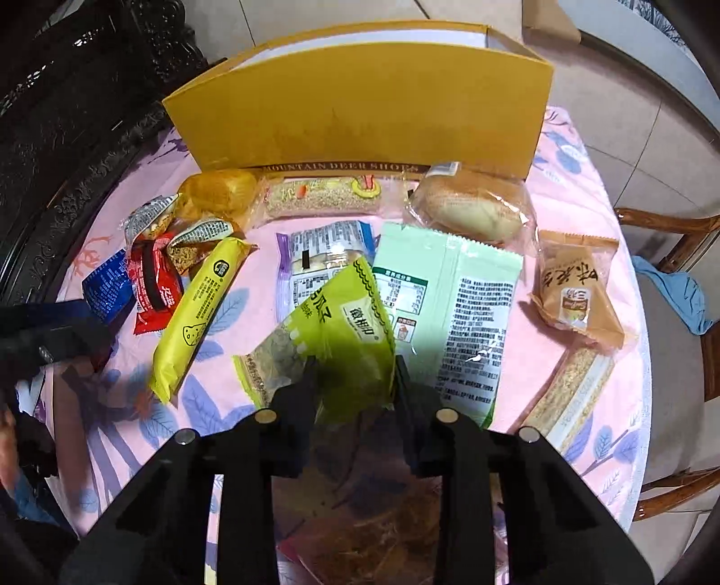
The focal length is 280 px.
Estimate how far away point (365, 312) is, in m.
0.13
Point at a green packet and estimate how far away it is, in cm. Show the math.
Location: (341, 326)
Edge pixels: (293, 310), (369, 406)
Size in the image = √((369 - 293)² + (406 - 310)²) = 122 px
Physical size ≈ 5.9 cm
Distance from the camera = focal length · physical size / size in the image = 280 · 5.9 / 122 = 13.5 cm
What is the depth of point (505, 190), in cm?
15.1
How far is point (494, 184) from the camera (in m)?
0.15
